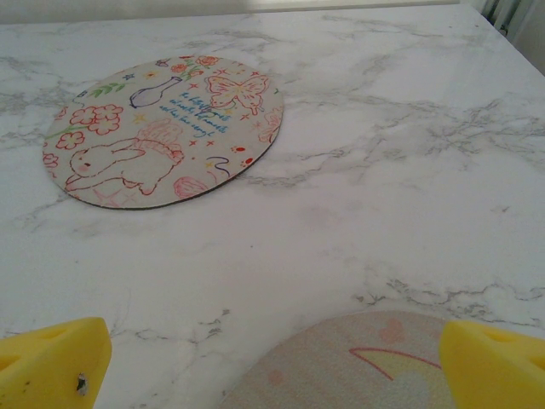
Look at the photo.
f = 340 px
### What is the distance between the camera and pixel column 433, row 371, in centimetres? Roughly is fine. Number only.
14

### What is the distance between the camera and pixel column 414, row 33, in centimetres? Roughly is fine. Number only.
34

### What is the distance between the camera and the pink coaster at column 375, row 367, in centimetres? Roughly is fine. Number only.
15

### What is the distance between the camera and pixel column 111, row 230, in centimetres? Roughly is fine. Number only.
19

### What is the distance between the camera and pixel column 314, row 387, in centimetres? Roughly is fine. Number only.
14

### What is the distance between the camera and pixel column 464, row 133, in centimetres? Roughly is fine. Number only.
24

